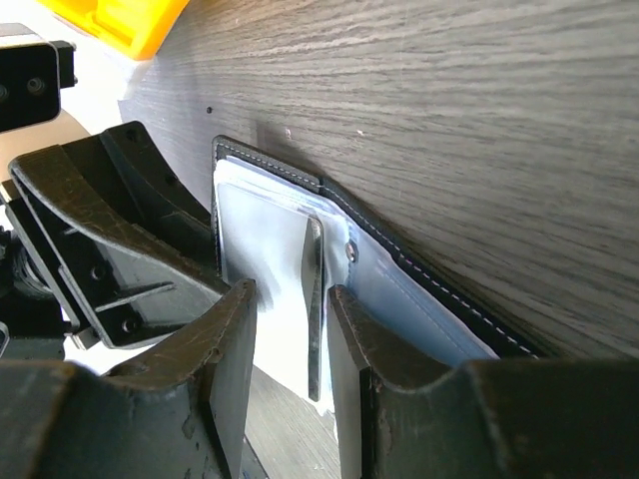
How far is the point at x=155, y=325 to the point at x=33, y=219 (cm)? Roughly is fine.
8 centimetres
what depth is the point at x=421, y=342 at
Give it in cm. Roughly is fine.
11 centimetres
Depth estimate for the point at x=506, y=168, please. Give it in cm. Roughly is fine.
8 centimetres
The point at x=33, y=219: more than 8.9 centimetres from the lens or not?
yes
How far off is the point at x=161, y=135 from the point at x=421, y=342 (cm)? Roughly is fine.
32 centimetres
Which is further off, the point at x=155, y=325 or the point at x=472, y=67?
the point at x=155, y=325
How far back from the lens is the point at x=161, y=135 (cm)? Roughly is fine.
36 centimetres
